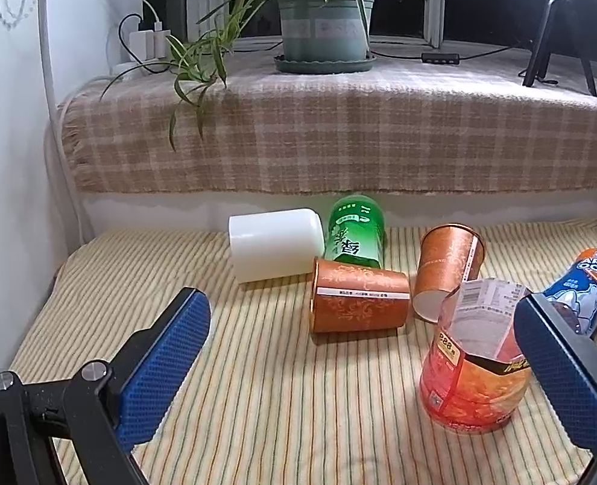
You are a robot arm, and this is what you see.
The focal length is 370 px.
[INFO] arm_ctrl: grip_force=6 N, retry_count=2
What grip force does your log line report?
The log reports a grip force of 6 N.
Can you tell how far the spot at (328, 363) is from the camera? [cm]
32.0 cm
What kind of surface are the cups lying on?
They are on a cream cloth with thin coloured stripes.
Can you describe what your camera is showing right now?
Several cups and bottles lie on a striped cloth in front of a ledge with a potted plant, with two blue-padded gripper fingers at the sides.
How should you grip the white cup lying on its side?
Gently, so it isn't crushed.
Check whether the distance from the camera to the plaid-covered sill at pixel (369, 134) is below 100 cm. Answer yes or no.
Yes
